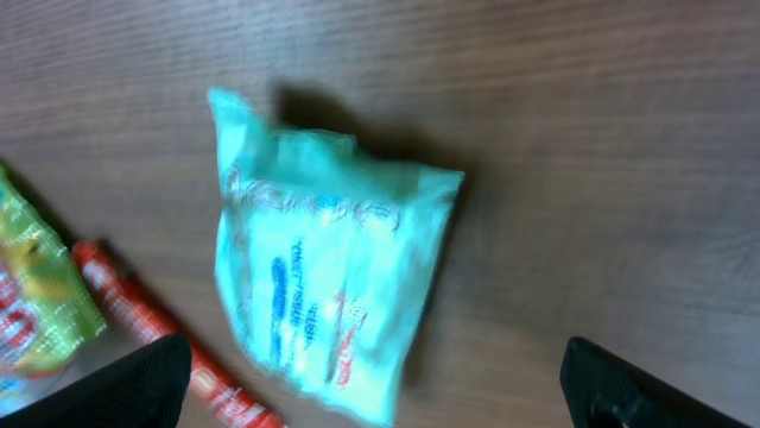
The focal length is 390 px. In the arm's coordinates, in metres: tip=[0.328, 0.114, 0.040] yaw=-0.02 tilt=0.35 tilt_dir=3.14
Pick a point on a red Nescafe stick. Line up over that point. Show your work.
Red Nescafe stick: pixel (125, 301)
Where the gripper would land: (402, 301)
Error right in the image ≈ -0.163 m
Error up in the image ≈ -0.060 m
Image right, in the arm's axes = (cos(yaw), sin(yaw)) = (cos(-0.02), sin(-0.02)) = (1.000, -0.020)
Image up, in the arm's axes = (-sin(yaw), cos(yaw)) = (0.020, 1.000)
Move = error right * image right + error up * image up = -0.163 * (1.000, -0.020) + (-0.060) * (0.020, 1.000) = (-0.164, -0.057) m
Goal = tip + move = (0.328, 0.114) + (-0.164, -0.057) = (0.164, 0.057) m
Length of the move = sqrt((-0.164)^2 + (-0.057)^2) = 0.174 m
Lined up before moving (within 0.02 m)? 0.174 >= 0.02, so no
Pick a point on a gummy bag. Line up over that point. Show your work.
Gummy bag: pixel (334, 220)
Where the gripper would land: (402, 301)
Error right in the image ≈ -0.019 m
Error up in the image ≈ 0.025 m
Image right, in the arm's axes = (cos(yaw), sin(yaw)) = (cos(-0.02), sin(-0.02)) = (1.000, -0.020)
Image up, in the arm's axes = (-sin(yaw), cos(yaw)) = (0.020, 1.000)
Move = error right * image right + error up * image up = -0.019 * (1.000, -0.020) + 0.025 * (0.020, 1.000) = (-0.018, 0.025) m
Goal = tip + move = (0.328, 0.114) + (-0.018, 0.025) = (0.310, 0.139) m
Length of the move = sqrt((-0.018)^2 + 0.025^2) = 0.031 m
Lined up before moving (within 0.02 m)? 0.031 >= 0.02, so no
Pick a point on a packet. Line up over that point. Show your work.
Packet: pixel (51, 320)
Where the gripper would land: (402, 301)
Error right in the image ≈ -0.188 m
Error up in the image ≈ -0.063 m
Image right, in the arm's axes = (cos(yaw), sin(yaw)) = (cos(-0.02), sin(-0.02)) = (1.000, -0.020)
Image up, in the arm's axes = (-sin(yaw), cos(yaw)) = (0.020, 1.000)
Move = error right * image right + error up * image up = -0.188 * (1.000, -0.020) + (-0.063) * (0.020, 1.000) = (-0.189, -0.059) m
Goal = tip + move = (0.328, 0.114) + (-0.189, -0.059) = (0.139, 0.055) m
Length of the move = sqrt((-0.189)^2 + (-0.059)^2) = 0.198 m
Lined up before moving (within 0.02 m)? 0.198 >= 0.02, so no
